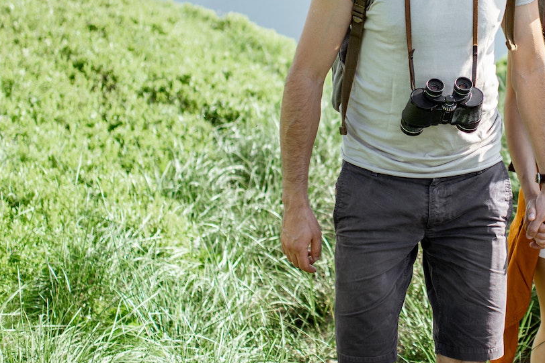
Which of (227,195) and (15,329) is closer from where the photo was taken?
(15,329)

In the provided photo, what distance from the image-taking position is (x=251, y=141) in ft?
22.4

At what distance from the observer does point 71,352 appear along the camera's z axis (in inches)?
148

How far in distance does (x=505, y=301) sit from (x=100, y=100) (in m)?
5.15

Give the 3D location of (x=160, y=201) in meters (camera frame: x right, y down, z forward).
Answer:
(-0.71, 0.12, 5.54)

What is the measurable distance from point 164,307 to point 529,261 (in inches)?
80.4

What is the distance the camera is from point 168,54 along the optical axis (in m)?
8.88

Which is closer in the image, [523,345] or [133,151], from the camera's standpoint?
[523,345]

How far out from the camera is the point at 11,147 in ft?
19.3

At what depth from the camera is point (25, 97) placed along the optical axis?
694 cm

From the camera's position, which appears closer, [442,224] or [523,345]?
[442,224]

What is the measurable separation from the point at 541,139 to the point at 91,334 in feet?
7.45

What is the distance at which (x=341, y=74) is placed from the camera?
293cm

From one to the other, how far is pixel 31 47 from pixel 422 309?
5.14m

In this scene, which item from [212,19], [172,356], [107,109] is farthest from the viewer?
[212,19]

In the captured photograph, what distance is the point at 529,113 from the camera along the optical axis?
2.85 metres

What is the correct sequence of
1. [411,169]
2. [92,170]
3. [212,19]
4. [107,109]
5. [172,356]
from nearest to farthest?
1. [411,169]
2. [172,356]
3. [92,170]
4. [107,109]
5. [212,19]

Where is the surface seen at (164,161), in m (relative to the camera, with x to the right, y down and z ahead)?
(-0.82, -0.17, 6.53)

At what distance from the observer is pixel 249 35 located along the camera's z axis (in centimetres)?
1184

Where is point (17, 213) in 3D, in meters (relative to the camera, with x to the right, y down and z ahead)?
(-1.47, 0.17, 5.11)

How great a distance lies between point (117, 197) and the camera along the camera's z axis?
549 centimetres

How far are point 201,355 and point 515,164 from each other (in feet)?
5.42

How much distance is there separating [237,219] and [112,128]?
5.59 feet
